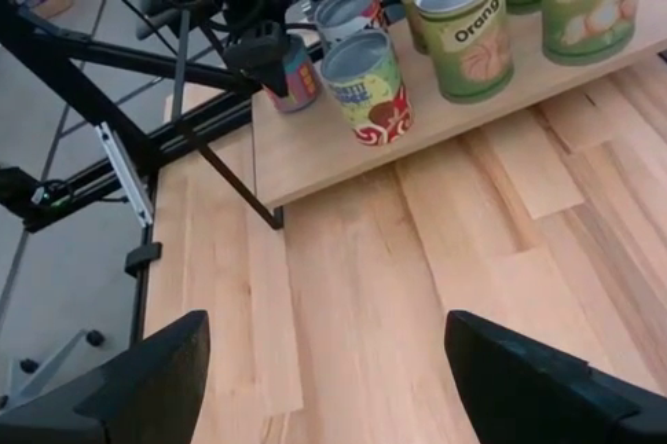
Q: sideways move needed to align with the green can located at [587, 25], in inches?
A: The left-right offset of the green can located at [587, 25] with respect to the end effector is 8.8 inches to the right.
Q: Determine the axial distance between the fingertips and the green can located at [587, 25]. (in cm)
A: Looking down the gripper's axis, the fingertips are behind the green can located at [587, 25] by 29.4 centimetres.
